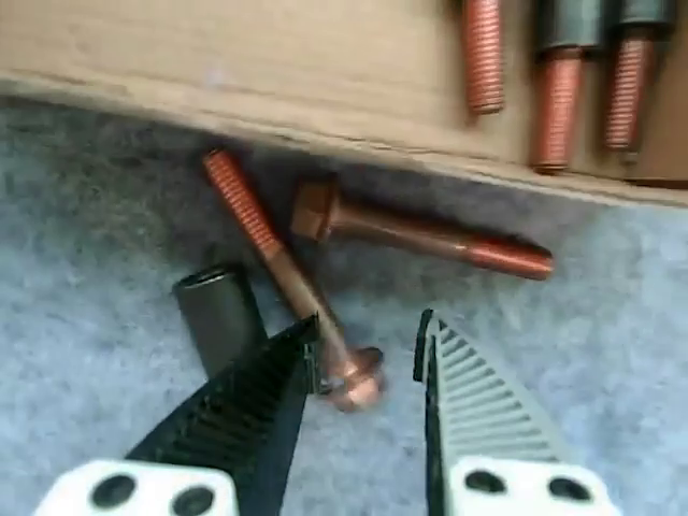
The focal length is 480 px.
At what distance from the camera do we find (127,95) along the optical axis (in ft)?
0.381

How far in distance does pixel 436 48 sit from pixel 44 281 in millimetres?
114

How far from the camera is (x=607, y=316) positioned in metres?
0.138

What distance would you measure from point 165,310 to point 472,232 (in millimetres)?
81

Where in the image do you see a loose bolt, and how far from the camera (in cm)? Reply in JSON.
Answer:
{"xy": [283, 258], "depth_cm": 11.8}

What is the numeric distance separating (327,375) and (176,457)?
4.9cm

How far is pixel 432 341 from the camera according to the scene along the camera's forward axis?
11.0cm

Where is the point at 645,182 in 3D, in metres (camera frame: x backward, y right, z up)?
(-0.123, 0.077, 0.019)

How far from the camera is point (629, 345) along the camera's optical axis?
0.141 meters

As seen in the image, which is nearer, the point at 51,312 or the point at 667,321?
the point at 51,312

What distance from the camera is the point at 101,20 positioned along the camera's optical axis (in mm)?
114

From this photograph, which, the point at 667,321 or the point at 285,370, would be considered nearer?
the point at 285,370

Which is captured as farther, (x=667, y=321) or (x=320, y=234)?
(x=667, y=321)

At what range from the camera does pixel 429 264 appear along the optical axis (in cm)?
13.1

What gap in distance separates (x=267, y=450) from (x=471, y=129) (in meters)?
0.092

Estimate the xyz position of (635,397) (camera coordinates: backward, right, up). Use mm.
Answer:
(-144, 87, -41)

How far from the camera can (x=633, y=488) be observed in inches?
5.90

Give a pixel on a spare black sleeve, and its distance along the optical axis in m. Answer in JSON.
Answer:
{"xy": [219, 312], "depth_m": 0.112}

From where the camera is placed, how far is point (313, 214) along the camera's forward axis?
0.112 m
